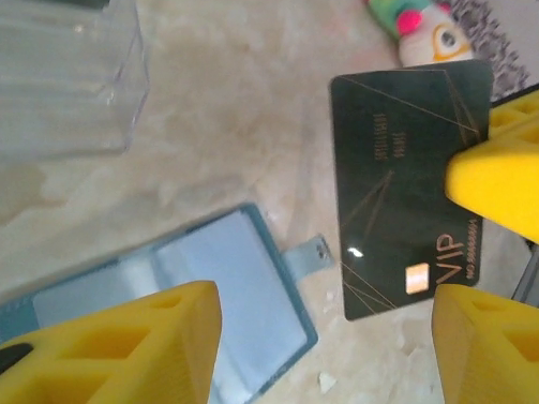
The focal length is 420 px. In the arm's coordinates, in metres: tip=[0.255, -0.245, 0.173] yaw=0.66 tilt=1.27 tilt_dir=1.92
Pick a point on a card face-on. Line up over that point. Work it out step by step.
Card face-on: at (405, 195)
Going straight down, the gripper lands at: (71, 393)
Gap right in the image ~ 0.032 m
Gap up in the image ~ 0.041 m
Image right, in the arm's axes = (cos(yaw), sin(yaw)) = (cos(0.66), sin(0.66)) = (0.790, 0.613)
Image up, in the arm's axes = (-sin(yaw), cos(yaw)) = (-0.613, 0.790)
Move = gap right * image right + gap up * image up = 0.032 * (0.790, 0.613) + 0.041 * (-0.613, 0.790) = (0.000, 0.052) m
New position = tip + move = (0.255, -0.245) + (0.000, 0.052) = (0.255, -0.193) m
Length of the move = sqrt(0.000**2 + 0.052**2) = 0.052 m
Lined up already (within 0.02 m)? 0.052 >= 0.02, so no
